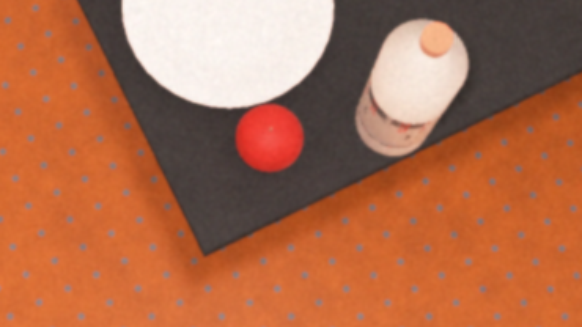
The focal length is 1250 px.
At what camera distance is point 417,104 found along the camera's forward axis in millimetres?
1232

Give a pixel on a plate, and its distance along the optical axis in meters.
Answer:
(227,7), 1.481 meters

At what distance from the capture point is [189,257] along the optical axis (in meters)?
2.316

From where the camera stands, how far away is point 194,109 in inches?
57.37

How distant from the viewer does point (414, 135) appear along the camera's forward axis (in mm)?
1366

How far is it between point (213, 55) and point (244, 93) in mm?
63

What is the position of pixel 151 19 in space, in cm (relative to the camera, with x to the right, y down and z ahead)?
(-16.3, -16.9, 146.6)

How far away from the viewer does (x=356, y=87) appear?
147.3 centimetres

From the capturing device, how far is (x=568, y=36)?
150.1cm

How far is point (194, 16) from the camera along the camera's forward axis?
4.845 ft

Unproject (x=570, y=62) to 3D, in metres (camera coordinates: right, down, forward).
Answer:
(0.334, -0.121, 1.494)

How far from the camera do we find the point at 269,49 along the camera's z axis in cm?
147.3
